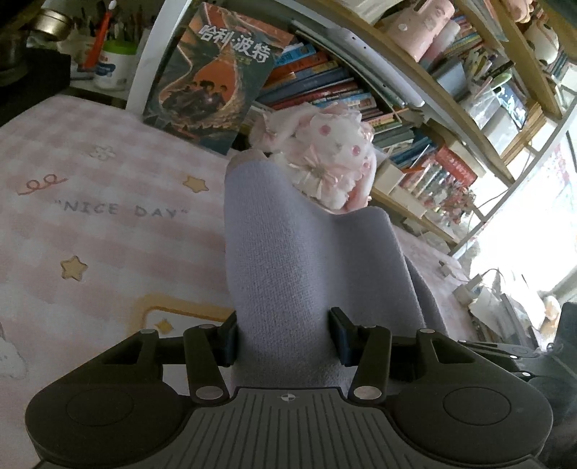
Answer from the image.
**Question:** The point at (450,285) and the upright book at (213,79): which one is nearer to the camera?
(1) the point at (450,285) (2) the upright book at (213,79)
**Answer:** (2) the upright book at (213,79)

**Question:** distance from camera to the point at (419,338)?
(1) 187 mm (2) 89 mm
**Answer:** (2) 89 mm

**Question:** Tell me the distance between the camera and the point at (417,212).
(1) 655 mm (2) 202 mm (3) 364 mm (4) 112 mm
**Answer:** (1) 655 mm

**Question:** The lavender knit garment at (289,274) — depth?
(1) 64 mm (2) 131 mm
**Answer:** (2) 131 mm

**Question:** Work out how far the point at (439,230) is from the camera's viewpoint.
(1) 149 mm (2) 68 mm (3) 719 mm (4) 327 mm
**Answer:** (3) 719 mm

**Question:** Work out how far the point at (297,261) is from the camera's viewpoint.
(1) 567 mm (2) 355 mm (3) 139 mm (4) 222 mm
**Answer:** (3) 139 mm

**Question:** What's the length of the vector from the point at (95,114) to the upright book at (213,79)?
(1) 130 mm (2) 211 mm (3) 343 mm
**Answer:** (2) 211 mm

